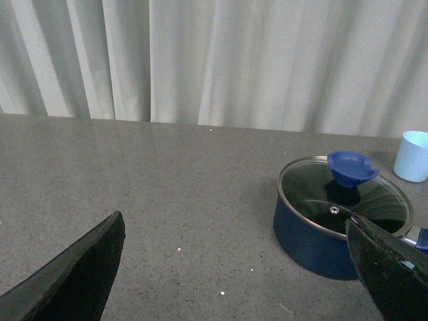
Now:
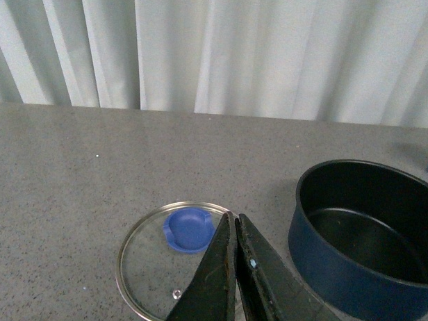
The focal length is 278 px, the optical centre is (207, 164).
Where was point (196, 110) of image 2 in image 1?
[199, 123]
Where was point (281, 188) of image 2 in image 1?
[270, 185]
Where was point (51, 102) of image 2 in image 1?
[72, 115]
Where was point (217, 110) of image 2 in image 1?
[217, 123]
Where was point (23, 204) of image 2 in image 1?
[59, 196]
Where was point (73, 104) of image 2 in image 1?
[92, 117]
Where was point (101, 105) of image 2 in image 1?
[117, 118]
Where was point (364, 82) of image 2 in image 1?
[341, 99]
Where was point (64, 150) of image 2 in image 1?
[88, 155]
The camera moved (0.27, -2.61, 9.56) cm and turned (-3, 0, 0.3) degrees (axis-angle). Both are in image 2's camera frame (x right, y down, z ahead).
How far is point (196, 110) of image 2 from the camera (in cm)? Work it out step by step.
In image 1: (199, 123)
Lens distortion: small
With the camera's turn undone = (199, 123) rotated by (3, 0, -0.3) degrees = (199, 108)
Disparity in x = 199 − 196 = 3 px, too small to triangulate
Estimated depth ≈ 65.5 cm
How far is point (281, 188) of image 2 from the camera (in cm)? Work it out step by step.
In image 1: (270, 185)
Lens distortion: small
With the camera's turn undone = (270, 185) rotated by (3, 0, -0.3) degrees = (270, 170)
Disparity in y = 170 − 188 = -18 px
Pixels from centre = 170 − 164 = 6 px
Depth = (focal length × move down − pixels from centre × move ahead) / disparity = (278 × (-2.61) − 6 × 9.56) / (-18) = (-725.58 − 57.36) / (-18) = -782.94 / (-18) = 43.5 cm
